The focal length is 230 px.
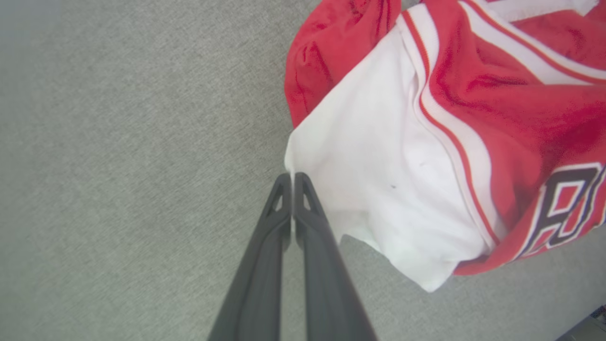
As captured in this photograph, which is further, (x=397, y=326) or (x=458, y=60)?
(x=397, y=326)

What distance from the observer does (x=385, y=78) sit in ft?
0.431

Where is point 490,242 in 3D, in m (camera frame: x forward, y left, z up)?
(0.142, -0.119, -0.051)

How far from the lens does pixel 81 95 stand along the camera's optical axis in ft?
0.536

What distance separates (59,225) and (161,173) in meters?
0.092

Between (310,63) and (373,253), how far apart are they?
13.4 cm

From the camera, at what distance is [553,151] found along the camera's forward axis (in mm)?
129

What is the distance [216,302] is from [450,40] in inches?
9.16

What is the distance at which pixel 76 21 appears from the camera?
0.546 feet

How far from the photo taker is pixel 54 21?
0.168m

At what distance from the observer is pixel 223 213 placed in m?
0.160

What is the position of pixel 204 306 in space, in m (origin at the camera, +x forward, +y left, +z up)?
(0.164, 0.070, -0.103)

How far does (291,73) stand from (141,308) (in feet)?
0.655

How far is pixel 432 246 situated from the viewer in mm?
143

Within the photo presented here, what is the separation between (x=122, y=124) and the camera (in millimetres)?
161

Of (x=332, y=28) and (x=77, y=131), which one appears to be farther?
(x=77, y=131)

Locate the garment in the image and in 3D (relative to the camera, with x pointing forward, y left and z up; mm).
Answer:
(403, 166), at (137, -60, -2)
